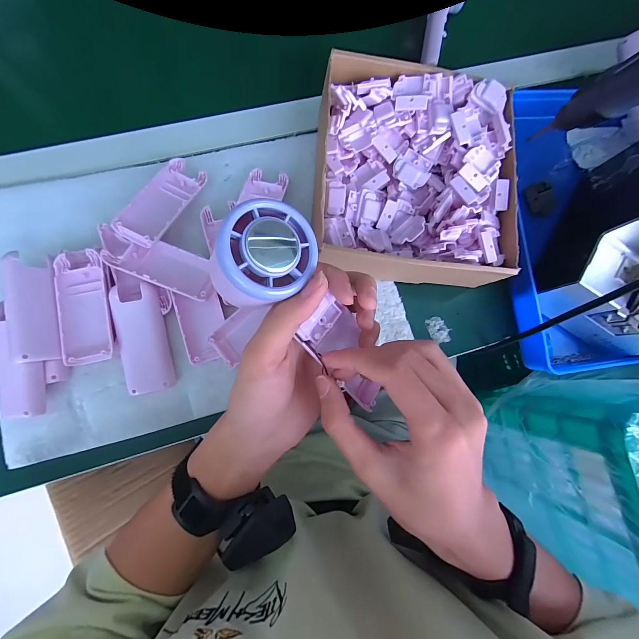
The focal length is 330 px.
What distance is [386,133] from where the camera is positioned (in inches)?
13.70

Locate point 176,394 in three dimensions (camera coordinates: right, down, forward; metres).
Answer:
(-0.143, 0.075, 0.326)

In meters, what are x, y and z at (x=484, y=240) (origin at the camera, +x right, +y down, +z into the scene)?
(0.158, -0.076, 0.313)

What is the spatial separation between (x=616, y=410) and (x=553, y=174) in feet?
0.868

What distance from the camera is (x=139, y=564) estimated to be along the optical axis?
0.829 ft

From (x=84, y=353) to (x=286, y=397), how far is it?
0.715ft

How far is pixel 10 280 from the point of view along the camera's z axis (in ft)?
0.959

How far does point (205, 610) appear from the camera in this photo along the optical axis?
8.86 inches

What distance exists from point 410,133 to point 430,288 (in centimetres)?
16.4

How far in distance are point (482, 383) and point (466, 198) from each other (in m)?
0.541

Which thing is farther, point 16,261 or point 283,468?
point 283,468

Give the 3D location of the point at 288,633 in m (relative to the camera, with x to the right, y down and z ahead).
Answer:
(-0.017, 0.178, 0.185)

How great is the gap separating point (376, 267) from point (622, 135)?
0.377 metres

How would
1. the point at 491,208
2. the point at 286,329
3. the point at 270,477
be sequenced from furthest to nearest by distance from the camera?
the point at 270,477
the point at 491,208
the point at 286,329

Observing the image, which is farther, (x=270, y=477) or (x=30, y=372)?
(x=270, y=477)

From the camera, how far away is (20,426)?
0.303 m

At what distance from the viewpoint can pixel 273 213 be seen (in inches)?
7.15

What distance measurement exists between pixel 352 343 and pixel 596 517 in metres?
0.363

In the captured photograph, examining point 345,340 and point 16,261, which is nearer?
point 345,340

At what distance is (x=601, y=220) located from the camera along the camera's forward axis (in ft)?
1.044

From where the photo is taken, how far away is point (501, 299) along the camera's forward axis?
38.4 cm

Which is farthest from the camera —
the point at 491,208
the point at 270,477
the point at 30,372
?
the point at 270,477

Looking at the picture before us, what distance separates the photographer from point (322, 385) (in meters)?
0.207
